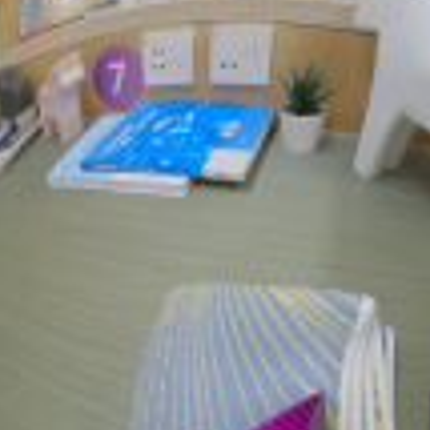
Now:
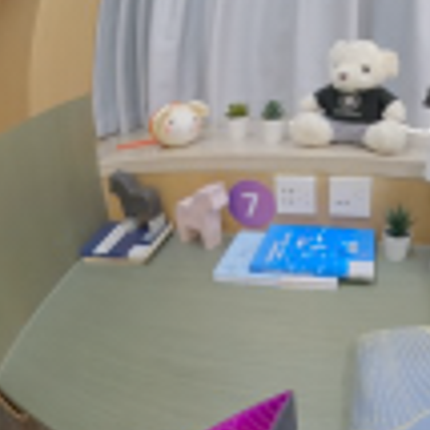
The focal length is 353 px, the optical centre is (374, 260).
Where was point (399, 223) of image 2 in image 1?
[305, 91]
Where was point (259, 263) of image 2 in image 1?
[94, 156]
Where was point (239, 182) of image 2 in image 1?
[106, 50]
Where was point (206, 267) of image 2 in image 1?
[51, 167]
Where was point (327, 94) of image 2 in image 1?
out of view
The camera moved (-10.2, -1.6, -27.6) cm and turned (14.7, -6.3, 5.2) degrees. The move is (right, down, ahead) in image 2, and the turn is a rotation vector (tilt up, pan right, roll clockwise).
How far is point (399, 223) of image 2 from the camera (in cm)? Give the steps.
Same point in image 1: (305, 91)
Lens distortion: too large to triangulate
Depth by eye: about 71.5 cm
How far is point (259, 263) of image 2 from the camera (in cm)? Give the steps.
Same point in image 1: (94, 156)
Lens distortion: too large to triangulate
Depth by eye: about 65.7 cm
